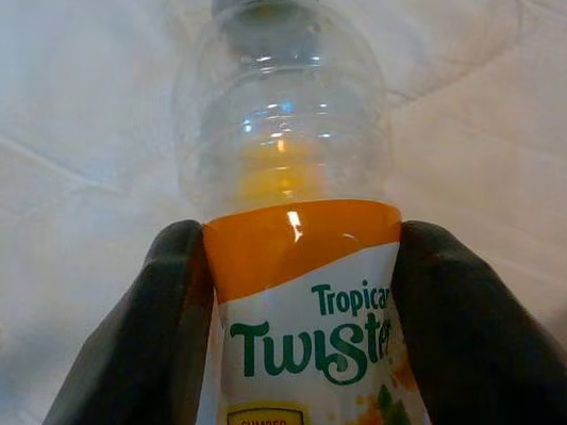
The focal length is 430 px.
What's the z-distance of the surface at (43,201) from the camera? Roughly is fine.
13 centimetres.
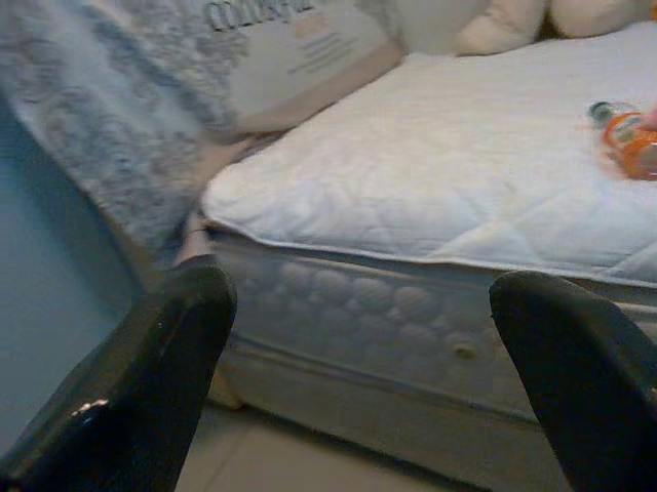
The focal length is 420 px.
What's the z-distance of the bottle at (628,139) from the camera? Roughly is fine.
52 centimetres.
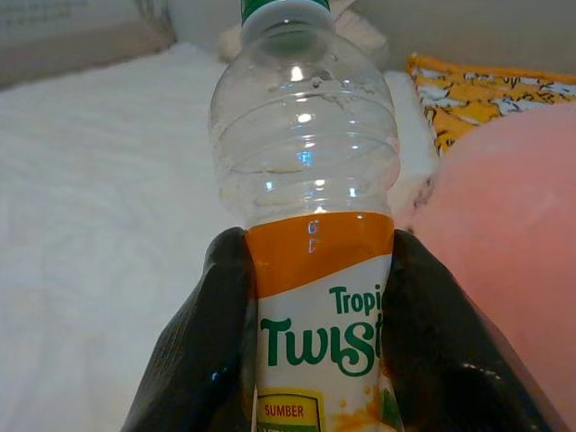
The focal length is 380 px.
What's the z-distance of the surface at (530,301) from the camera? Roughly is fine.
14 centimetres.
